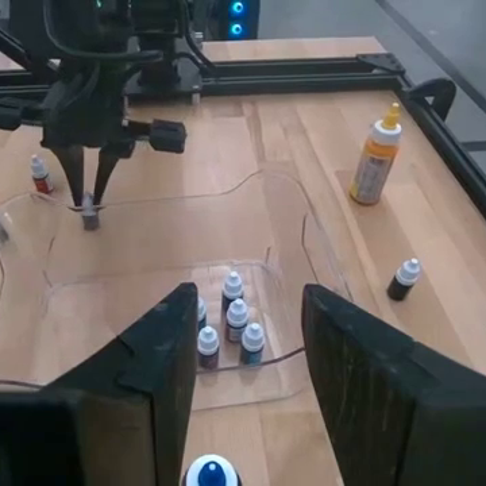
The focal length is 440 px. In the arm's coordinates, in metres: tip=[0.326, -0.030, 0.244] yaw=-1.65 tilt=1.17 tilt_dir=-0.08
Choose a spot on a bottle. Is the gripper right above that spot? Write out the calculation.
Bottle: pixel (382, 143)
Where the gripper would land: below the picture
Error right in the picture ≈ 0.169 m
Error up in the picture ≈ 0.335 m
Picture right, in the arm's axes = (cos(yaw), sin(yaw)) = (cos(-1.65), sin(-1.65)) = (-0.079, -0.997)
Picture up, in the arm's axes = (-sin(yaw), cos(yaw)) = (0.997, -0.079)
Move = error right · picture right + error up · picture up = 0.169 · (-0.079, -0.997) + 0.335 · (0.997, -0.079) = (0.321, -0.195) m
Goal = tip + move = (0.326, -0.030) + (0.321, -0.195) = (0.647, -0.225) m
Length of the move = √(0.321² + (-0.195)²) = 0.376 m
Lined up (within 0.02 m)? 0.376 ≥ 0.02, so no
